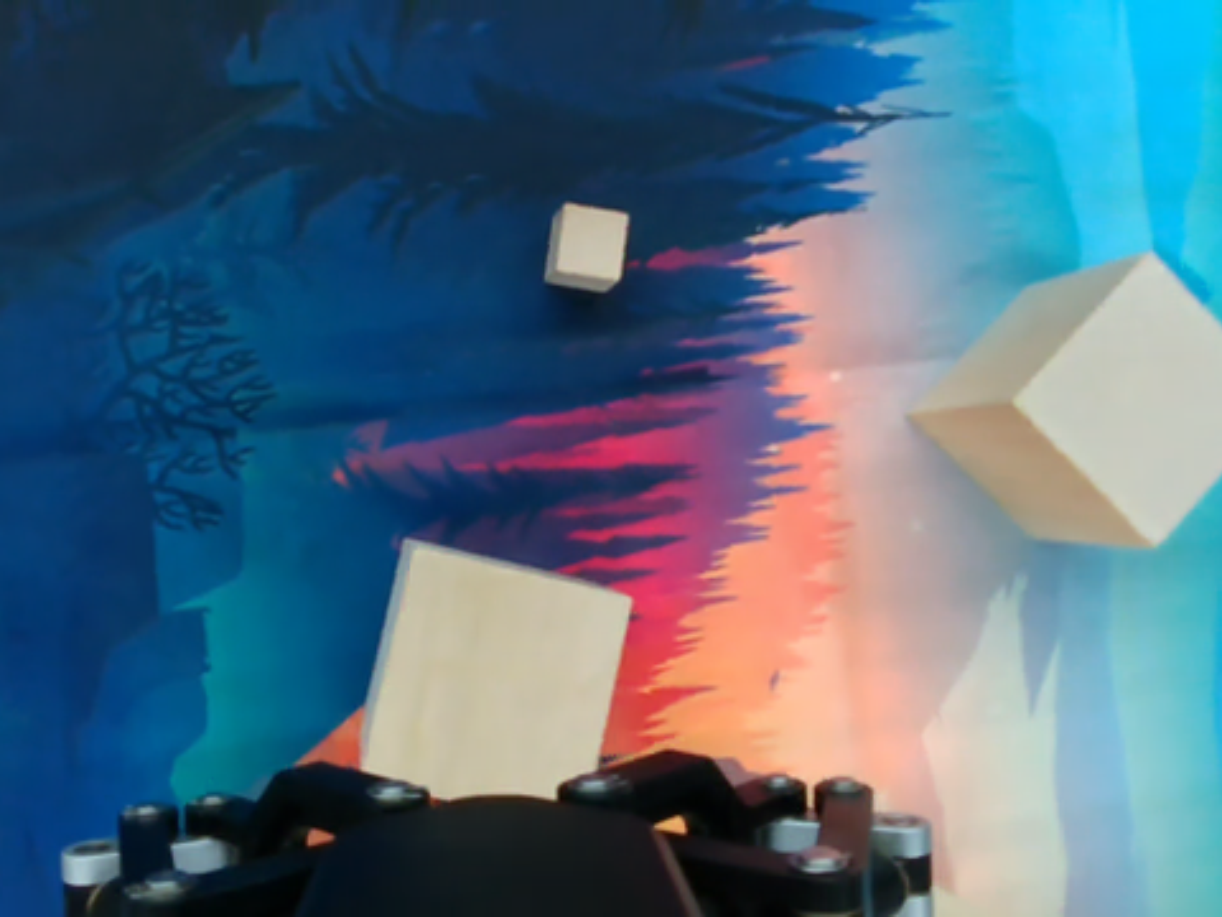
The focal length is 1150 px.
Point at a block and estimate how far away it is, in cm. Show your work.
Location: (1098, 408)
Edges: (1006, 507), (1201, 303)
Span in pixels = √((1201 - 1006)² + (507 - 303)²) = 282 px
True span ≈ 8.0 cm
Depth = focal length × true span / span in pixels = 1150 × 8.0 / 282 = 32.6 cm
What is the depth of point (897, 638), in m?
0.369
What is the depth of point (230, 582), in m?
0.342
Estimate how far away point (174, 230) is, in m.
0.340
